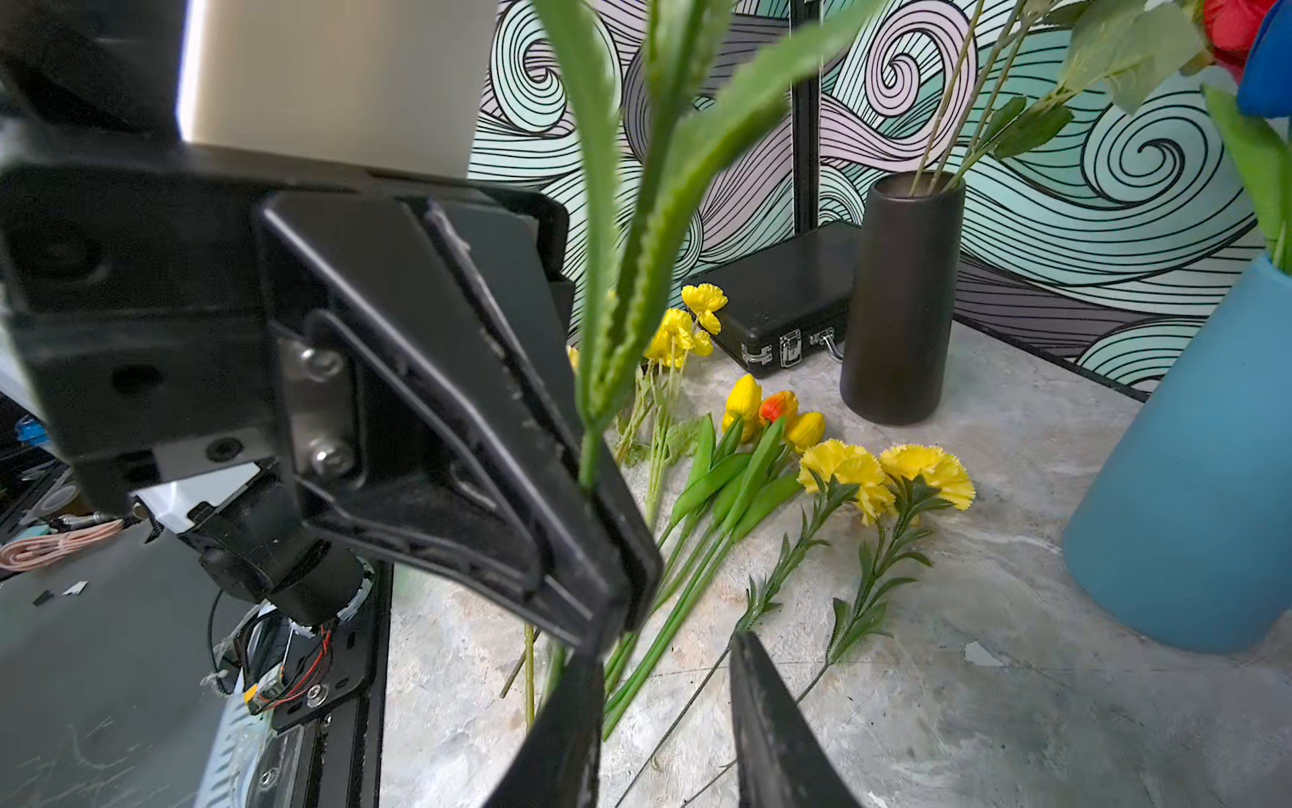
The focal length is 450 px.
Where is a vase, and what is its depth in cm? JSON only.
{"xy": [908, 250], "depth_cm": 37.5}
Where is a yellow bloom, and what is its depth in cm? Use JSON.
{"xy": [908, 461], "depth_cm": 37.9}
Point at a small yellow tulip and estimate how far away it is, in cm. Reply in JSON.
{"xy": [801, 427], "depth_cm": 45.7}
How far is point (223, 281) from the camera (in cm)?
7.2
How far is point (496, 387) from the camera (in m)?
0.068
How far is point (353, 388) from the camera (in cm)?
8.3
